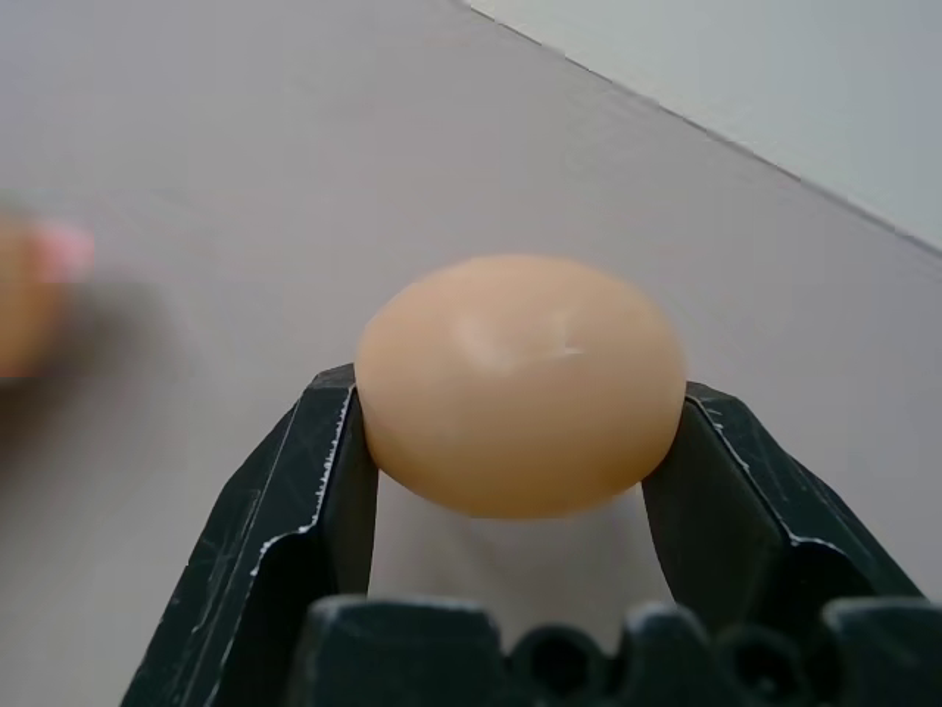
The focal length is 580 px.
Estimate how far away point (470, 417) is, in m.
0.072
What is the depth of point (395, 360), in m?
0.078
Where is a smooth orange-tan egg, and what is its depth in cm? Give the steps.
Pixel: (521, 379)
Opposite edges: (358, 387), (685, 387)
Size in pixels = 685 - 358 = 327 px
True size ≈ 4.4 cm
Depth = focal length × true size / size in pixels = 580 × 4.4 / 327 = 7.8 cm
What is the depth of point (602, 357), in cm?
7.3
